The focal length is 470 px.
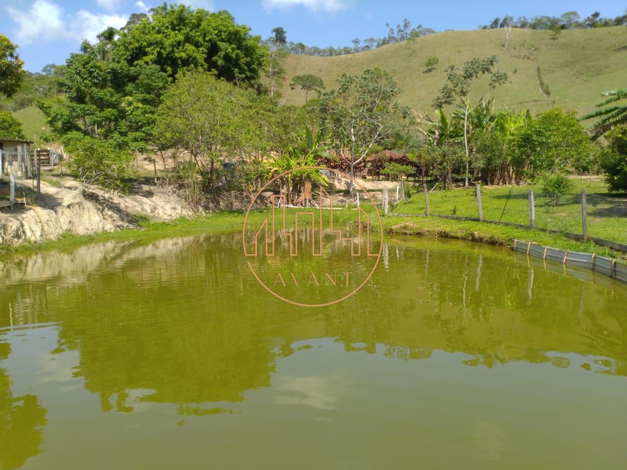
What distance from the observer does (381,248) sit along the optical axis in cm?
1310

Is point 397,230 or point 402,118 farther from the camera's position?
point 402,118

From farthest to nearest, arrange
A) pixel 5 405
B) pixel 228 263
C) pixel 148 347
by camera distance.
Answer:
pixel 228 263, pixel 148 347, pixel 5 405

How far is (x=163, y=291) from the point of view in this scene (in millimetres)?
9430

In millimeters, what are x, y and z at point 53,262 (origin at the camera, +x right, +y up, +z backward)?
(-7151, -756, -13039)

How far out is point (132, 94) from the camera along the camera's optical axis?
27.0 metres

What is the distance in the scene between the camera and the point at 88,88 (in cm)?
2531

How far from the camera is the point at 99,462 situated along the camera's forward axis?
4078 mm

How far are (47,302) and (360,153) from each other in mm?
28385

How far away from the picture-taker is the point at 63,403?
16.5 feet

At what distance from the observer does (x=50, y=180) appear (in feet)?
67.7

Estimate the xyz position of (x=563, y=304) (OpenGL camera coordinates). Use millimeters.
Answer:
(4382, -1228, -8320)

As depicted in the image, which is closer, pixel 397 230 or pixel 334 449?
pixel 334 449

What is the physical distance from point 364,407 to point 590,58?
88.3 metres

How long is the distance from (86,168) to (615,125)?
65.2 feet

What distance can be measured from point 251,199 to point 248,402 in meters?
24.1

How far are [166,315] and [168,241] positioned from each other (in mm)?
10074

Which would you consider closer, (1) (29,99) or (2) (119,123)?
(2) (119,123)

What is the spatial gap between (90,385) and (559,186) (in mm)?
15866

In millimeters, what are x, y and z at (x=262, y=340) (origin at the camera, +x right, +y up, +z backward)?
(-727, -1496, -6695)

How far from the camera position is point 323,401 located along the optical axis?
5039mm

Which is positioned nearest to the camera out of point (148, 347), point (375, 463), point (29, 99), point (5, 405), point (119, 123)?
point (375, 463)

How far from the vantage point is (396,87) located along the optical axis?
34594mm
